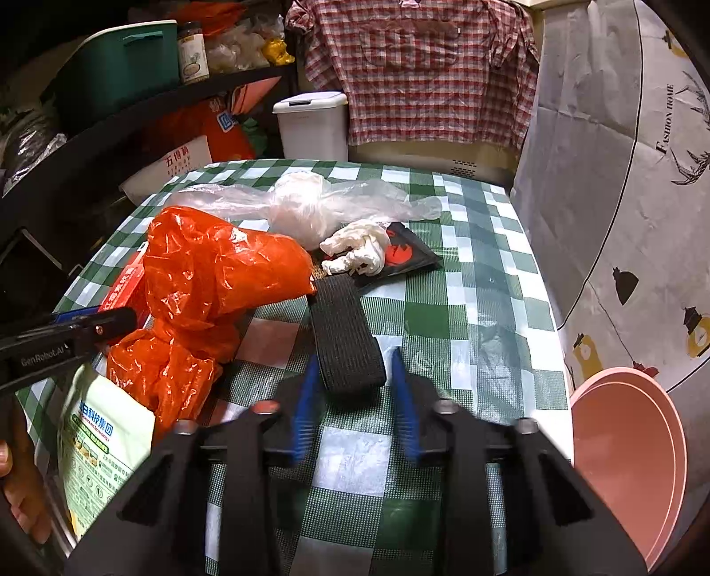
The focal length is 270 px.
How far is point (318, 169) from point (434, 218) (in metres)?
0.17

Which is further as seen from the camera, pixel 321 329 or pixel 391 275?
pixel 391 275

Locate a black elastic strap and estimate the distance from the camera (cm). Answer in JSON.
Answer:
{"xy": [344, 328], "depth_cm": 12.3}

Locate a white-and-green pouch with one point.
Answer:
(101, 442)

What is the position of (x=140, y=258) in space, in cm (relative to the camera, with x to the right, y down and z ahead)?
(-17.8, -2.7, 17.5)

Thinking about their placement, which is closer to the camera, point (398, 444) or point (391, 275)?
point (398, 444)

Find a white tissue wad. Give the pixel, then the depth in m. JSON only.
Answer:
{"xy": [355, 248], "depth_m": 0.175}

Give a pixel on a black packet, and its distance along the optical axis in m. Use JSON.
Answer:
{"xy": [408, 257], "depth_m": 0.193}

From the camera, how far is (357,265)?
0.17 metres

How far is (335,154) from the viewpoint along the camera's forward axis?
78.1cm

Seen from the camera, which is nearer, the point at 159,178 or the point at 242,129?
the point at 159,178

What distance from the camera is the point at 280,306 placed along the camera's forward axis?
171mm

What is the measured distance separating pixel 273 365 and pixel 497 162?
1.10 m

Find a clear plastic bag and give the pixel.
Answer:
(306, 204)

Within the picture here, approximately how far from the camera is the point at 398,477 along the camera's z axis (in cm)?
10.2

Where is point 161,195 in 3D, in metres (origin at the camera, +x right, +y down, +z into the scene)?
(-0.282, -0.140, 0.306)

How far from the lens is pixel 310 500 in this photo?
9.5 cm

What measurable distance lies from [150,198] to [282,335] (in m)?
0.34

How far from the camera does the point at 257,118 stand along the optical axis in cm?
73.8

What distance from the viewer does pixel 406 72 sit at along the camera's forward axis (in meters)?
0.67

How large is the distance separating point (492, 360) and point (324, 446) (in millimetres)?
103

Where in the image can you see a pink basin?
[629, 456]

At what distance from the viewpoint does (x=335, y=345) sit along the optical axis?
0.12m
